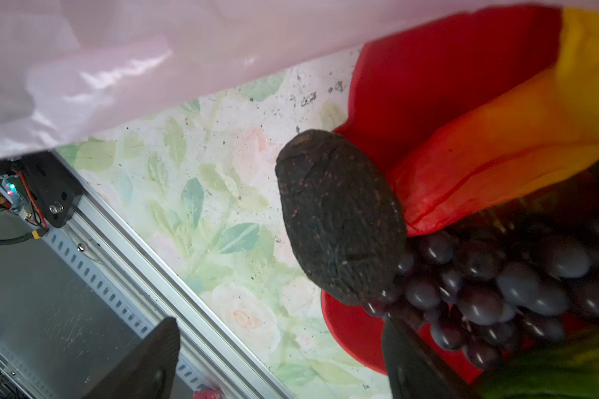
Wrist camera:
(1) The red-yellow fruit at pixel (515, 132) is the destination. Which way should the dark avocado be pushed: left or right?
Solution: right
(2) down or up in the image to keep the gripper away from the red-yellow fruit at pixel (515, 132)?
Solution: down
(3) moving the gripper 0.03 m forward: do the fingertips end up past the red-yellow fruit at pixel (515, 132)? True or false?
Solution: false
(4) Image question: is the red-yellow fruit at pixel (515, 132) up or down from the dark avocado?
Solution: up
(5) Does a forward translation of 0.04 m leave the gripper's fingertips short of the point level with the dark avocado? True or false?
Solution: false
